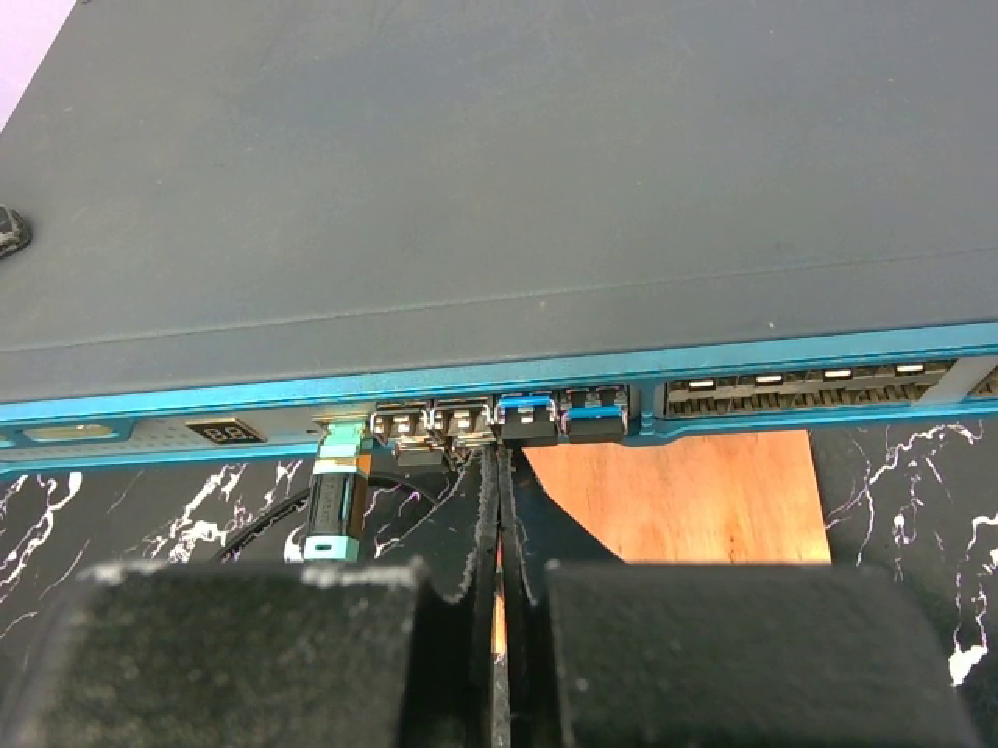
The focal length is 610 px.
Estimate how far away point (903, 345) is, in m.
0.114
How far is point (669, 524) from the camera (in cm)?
40.3
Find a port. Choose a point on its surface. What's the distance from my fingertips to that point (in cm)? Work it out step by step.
Where the fingertips would meet: pixel (497, 460), depth ≈ 14.9 cm
Port: pixel (594, 412), depth ≈ 12.8 cm
Ahead = object depth - fingertip depth = 12.8 - 14.9 = -2.1 cm
Right of the fingertips ≈ 2.1 cm
Down from the fingertips ≈ -1.3 cm
Straight-line distance = sqrt(ahead^2 + right^2 + down^2) = sqrt((-2.1)^2 + 2.1^2 + (-1.3)^2) = 3.2 cm
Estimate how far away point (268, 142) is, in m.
0.178
